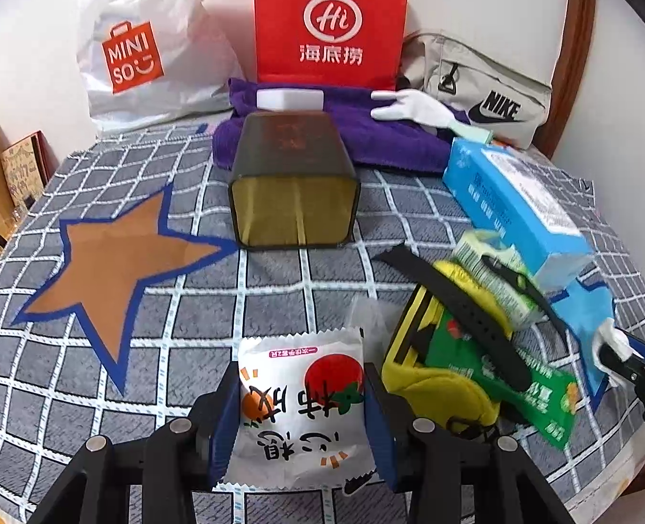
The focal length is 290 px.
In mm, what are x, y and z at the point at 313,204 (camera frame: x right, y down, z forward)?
(-5, -36, 184)

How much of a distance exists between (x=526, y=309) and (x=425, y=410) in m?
0.092

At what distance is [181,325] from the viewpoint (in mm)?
157

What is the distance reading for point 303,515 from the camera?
9.7 centimetres

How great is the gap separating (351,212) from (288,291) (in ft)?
0.217

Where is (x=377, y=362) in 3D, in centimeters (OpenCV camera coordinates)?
(3.1, 5.4, 15.3)

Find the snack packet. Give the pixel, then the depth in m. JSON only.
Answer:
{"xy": [304, 413], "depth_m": 0.094}

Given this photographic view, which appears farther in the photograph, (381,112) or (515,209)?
(381,112)

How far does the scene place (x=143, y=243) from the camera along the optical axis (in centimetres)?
20.0

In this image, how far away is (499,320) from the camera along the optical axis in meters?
0.159

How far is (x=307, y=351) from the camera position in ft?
0.335

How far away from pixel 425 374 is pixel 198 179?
25.3 centimetres

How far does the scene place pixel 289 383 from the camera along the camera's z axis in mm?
97

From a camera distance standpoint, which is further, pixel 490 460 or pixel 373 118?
pixel 373 118

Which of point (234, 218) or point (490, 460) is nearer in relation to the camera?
point (490, 460)

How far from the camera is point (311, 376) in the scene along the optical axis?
0.322 feet

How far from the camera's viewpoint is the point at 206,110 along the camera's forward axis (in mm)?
375

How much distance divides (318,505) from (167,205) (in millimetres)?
251
